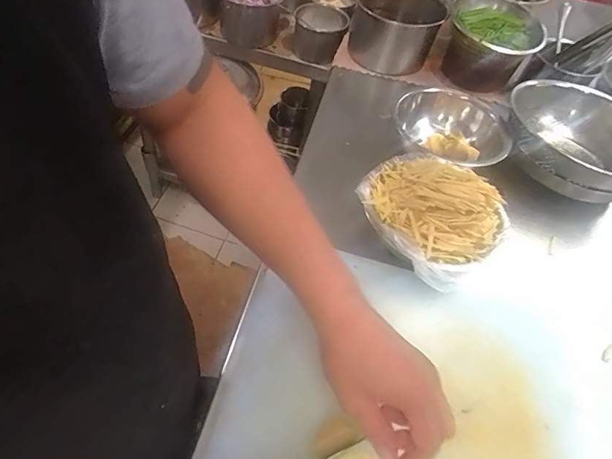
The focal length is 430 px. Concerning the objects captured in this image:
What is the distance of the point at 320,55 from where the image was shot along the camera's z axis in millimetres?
923

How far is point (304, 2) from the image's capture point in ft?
3.202

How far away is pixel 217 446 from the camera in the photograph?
400 millimetres

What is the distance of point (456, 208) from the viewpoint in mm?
501

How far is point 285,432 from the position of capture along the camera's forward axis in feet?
1.348

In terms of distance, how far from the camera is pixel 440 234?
506 millimetres

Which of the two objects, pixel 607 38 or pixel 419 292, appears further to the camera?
pixel 607 38

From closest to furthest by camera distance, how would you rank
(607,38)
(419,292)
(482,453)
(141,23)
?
(141,23) → (482,453) → (419,292) → (607,38)

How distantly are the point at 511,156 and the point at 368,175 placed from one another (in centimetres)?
26.5

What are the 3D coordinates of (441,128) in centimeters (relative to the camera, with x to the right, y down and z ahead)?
(21.3, -16.6, 70.4)

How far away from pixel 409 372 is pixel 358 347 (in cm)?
4.3

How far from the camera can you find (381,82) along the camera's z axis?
2.719 feet

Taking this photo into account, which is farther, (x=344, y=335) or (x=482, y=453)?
(x=482, y=453)

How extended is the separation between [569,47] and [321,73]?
458 mm

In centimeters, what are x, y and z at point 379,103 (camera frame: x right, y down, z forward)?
(14.0, -25.1, 84.2)

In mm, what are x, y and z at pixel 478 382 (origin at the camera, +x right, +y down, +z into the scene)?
(172, 153, 480)

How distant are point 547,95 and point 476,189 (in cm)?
36.5

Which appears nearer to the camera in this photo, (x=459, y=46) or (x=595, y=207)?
(x=595, y=207)

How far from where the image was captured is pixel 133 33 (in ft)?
0.848

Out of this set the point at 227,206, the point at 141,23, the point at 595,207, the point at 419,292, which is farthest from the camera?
the point at 595,207

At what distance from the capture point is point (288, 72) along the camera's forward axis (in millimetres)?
965

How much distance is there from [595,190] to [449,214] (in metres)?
0.270

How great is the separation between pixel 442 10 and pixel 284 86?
36.3cm
